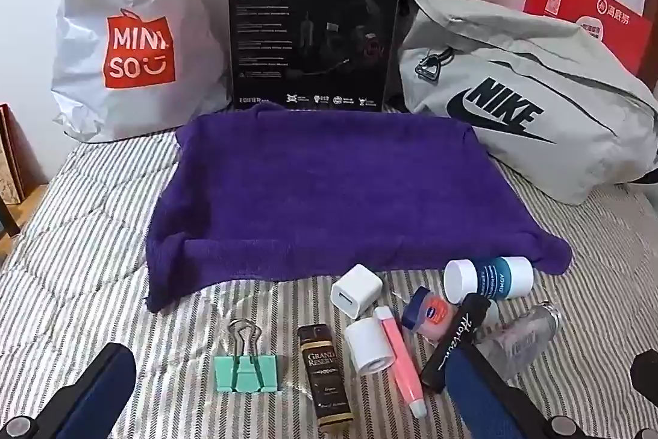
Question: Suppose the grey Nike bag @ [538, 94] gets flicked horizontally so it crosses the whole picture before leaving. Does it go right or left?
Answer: Left

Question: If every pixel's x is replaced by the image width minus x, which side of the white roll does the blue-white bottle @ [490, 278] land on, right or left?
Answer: Left

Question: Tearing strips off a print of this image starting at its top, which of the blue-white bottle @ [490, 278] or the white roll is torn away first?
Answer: The blue-white bottle

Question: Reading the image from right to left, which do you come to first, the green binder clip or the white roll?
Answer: The white roll

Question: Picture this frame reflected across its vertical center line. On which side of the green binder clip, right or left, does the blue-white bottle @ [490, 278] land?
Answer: Left

